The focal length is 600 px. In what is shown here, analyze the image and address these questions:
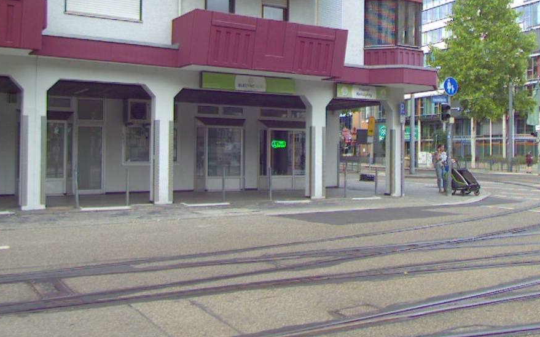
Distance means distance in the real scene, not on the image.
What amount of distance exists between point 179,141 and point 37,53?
23.1 ft

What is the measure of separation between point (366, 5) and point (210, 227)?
37.1ft

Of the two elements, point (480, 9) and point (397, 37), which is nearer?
point (397, 37)

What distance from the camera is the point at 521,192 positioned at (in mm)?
18530

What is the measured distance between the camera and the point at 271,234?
9.66m

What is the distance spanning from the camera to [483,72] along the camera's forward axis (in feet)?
157

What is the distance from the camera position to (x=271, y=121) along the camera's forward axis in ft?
71.4

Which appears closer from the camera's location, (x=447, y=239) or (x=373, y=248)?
(x=373, y=248)

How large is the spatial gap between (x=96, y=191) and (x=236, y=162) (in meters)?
5.73

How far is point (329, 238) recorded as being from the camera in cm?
935

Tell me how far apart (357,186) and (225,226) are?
9572 millimetres

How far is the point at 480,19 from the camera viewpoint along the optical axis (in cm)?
4874

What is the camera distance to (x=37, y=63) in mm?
13706

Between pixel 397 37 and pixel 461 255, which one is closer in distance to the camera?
pixel 461 255

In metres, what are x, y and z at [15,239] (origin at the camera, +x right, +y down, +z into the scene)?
(-3.82, 1.02, 8.94)

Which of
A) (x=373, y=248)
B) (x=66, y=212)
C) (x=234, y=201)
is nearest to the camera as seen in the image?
(x=373, y=248)

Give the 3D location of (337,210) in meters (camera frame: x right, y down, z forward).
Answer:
(1.46, 0.86, 13.33)

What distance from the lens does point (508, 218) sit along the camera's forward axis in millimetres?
11990

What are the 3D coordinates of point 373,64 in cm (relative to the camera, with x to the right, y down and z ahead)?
(313, -306, 1849)

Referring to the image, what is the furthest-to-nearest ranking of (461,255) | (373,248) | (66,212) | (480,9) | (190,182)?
(480,9), (190,182), (66,212), (373,248), (461,255)

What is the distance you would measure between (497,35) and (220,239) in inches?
1752

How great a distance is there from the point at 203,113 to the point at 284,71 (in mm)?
4180

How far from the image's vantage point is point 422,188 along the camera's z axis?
19871mm
